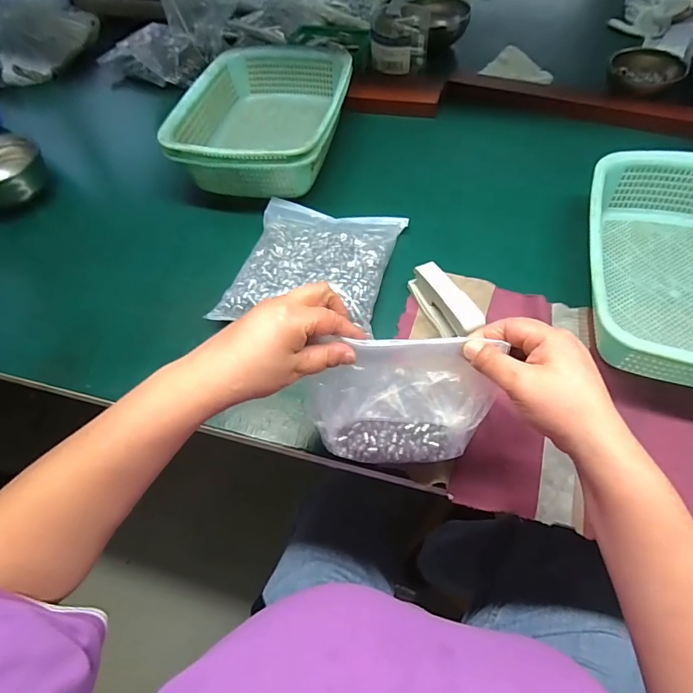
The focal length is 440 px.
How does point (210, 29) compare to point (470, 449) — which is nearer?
point (470, 449)

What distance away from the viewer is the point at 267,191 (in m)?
0.589

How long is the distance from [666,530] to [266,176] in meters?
0.536

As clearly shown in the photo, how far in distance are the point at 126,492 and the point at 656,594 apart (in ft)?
1.097

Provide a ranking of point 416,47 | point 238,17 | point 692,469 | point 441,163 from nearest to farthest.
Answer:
point 692,469
point 441,163
point 416,47
point 238,17

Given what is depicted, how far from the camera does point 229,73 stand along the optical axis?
68.3 cm

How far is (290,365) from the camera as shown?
0.303 metres

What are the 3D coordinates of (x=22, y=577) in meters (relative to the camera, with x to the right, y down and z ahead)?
(-0.193, 0.138, 0.261)

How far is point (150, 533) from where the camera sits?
2.288 feet

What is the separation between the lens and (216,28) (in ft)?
2.537

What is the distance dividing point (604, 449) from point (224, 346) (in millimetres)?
249

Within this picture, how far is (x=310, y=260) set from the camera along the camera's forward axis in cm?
49.8

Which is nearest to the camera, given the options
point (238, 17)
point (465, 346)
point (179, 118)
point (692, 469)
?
point (465, 346)

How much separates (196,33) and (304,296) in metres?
0.726

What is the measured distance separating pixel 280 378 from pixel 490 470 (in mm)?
222

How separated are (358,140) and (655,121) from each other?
19.06 inches

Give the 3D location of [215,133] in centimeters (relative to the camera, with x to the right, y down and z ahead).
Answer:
(-19.7, -32.1, 65.8)

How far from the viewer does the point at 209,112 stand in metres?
0.635

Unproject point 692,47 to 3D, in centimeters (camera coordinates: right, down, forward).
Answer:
(52.2, -45.1, 65.8)

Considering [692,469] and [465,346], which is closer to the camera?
[465,346]

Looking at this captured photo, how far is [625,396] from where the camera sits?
0.422 meters

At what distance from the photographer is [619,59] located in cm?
68.0

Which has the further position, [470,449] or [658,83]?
[658,83]
